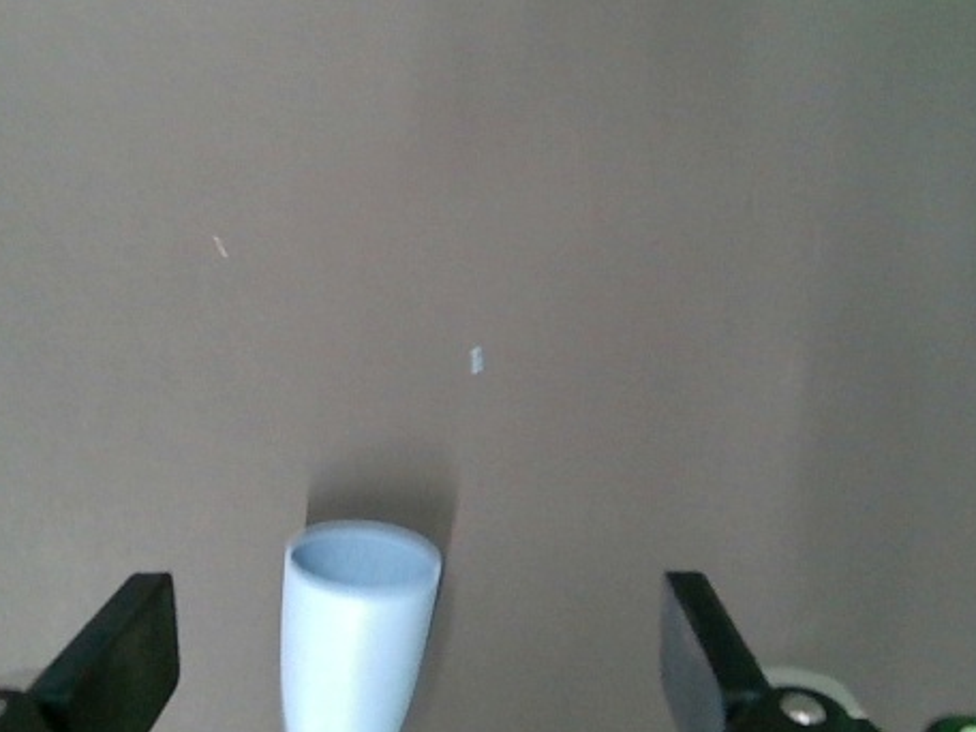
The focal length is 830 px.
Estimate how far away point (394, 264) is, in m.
0.450
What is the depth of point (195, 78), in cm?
42.6
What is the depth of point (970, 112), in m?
0.515
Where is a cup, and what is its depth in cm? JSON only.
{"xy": [339, 621], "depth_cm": 39.1}
